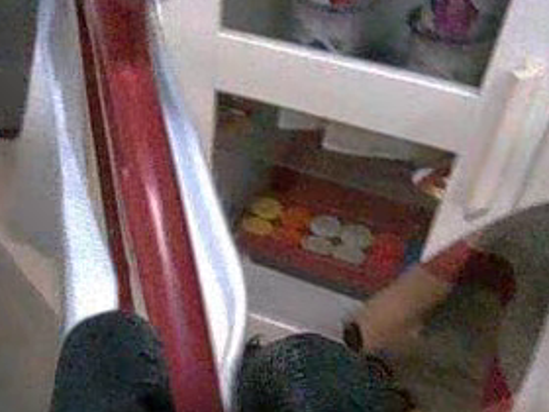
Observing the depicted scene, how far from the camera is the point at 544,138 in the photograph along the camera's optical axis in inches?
27.93

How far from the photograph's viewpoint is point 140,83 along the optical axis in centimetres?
8.6

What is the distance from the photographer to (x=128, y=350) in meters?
0.079

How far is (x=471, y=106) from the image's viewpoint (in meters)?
0.740

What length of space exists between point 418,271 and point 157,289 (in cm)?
16.2

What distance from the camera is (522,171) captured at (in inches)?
29.21

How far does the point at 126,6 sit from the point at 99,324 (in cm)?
3.4

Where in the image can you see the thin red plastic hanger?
(149,246)

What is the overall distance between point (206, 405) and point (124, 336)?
12 mm

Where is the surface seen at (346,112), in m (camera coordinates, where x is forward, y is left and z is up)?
(0.789, -0.065, 0.087)

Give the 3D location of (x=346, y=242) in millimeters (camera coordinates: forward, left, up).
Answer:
(1103, -93, -51)

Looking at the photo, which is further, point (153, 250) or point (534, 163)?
point (534, 163)

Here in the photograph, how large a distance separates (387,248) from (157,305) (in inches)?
40.37

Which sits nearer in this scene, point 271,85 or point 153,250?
point 153,250

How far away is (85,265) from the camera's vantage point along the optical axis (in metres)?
0.115

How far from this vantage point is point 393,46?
793 millimetres

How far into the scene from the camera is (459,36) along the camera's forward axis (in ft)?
2.483
